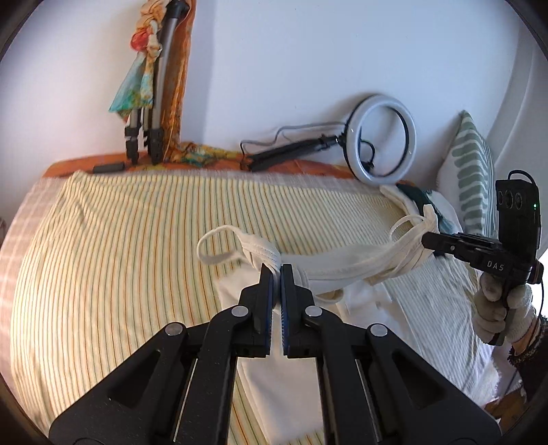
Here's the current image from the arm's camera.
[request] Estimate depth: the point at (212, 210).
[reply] 29.5 cm
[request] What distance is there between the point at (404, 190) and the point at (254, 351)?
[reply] 52.0 cm
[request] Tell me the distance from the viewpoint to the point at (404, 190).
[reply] 45.1 cm
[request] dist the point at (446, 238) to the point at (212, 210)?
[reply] 30.5 cm
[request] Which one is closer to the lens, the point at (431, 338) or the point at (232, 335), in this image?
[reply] the point at (232, 335)
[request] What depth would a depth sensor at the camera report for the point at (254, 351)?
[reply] 6.2 cm
